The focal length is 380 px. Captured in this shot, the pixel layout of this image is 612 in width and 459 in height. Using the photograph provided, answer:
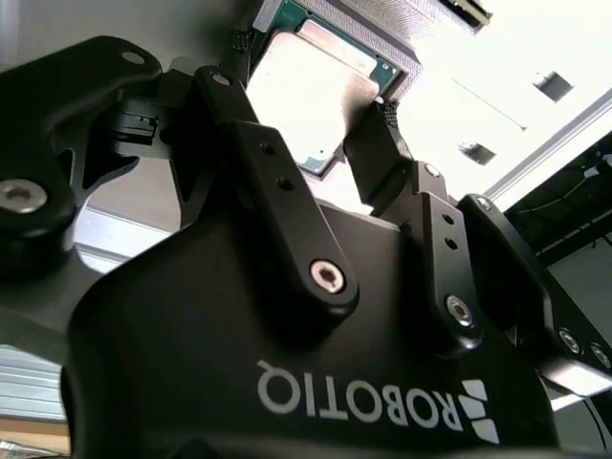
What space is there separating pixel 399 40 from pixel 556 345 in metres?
0.11

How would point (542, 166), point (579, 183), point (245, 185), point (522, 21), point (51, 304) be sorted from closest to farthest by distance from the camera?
point (51, 304), point (245, 185), point (522, 21), point (542, 166), point (579, 183)

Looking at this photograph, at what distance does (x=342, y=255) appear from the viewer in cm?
7.5

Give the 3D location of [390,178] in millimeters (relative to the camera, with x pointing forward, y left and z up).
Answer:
(141, -32, 19)

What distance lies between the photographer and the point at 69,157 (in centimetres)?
8.9

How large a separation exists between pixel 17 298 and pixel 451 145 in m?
0.17

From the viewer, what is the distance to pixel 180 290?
0.07 m

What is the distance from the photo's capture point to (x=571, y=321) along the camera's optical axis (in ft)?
0.32

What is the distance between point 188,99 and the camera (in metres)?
0.12

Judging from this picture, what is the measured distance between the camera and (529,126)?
0.530 feet

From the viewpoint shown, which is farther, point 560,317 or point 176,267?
point 560,317

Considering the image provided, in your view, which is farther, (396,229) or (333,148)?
(333,148)

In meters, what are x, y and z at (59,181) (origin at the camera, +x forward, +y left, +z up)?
(0.066, 0.043, 0.008)

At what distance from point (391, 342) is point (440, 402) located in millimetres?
14

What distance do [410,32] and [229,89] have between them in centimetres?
6.8

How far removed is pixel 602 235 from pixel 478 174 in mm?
1139

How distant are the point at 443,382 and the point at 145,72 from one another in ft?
0.35

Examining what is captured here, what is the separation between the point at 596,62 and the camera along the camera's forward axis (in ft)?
0.47

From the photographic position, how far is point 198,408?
0.174 ft

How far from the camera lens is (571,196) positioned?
50.96 inches

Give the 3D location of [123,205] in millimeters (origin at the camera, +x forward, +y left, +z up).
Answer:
(201, 96, 12)

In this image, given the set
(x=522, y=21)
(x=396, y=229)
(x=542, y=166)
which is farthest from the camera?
(x=542, y=166)

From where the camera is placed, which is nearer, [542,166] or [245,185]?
[245,185]
